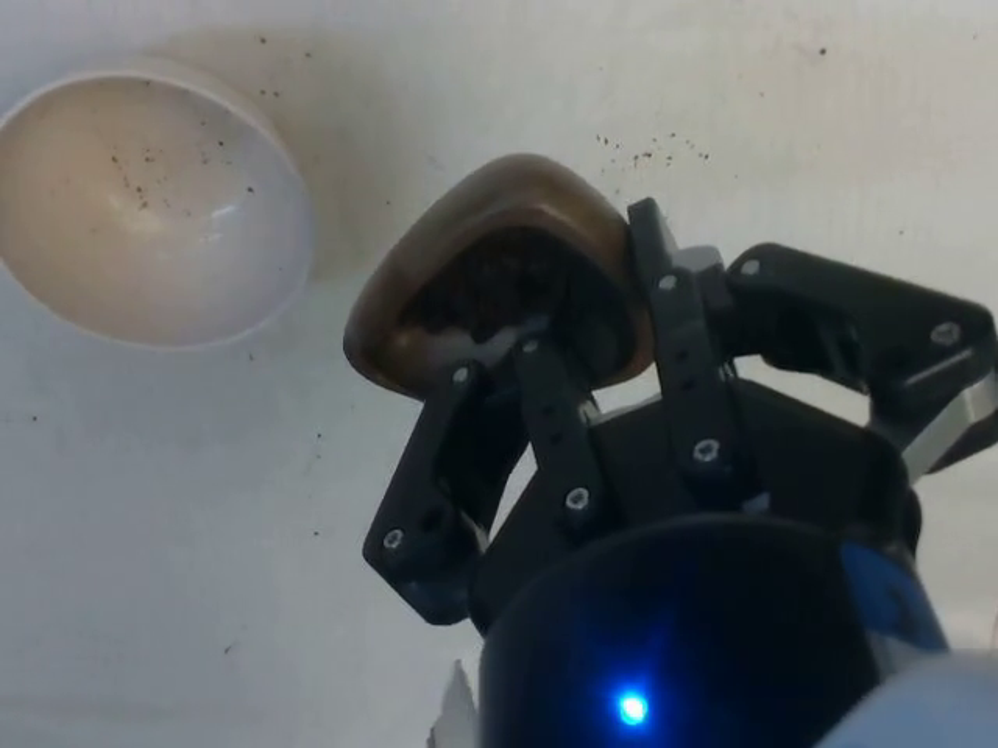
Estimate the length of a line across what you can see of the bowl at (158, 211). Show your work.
True size ≈ 11.5 cm
Edge pixels: (156, 59), (156, 346)
Apparent size = 346 - 59 = 287 px
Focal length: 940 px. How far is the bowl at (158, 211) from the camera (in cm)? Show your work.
Depth = focal length * true size / apparent size = 940 * 11.5 / 287 = 37.7 cm
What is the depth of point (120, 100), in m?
0.374
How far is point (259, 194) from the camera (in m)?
0.403
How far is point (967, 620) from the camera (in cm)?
71.2
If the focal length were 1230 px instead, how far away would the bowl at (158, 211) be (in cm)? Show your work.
Depth = focal length * true size / apparent size = 1230 * 11.5 / 287 = 49.3 cm
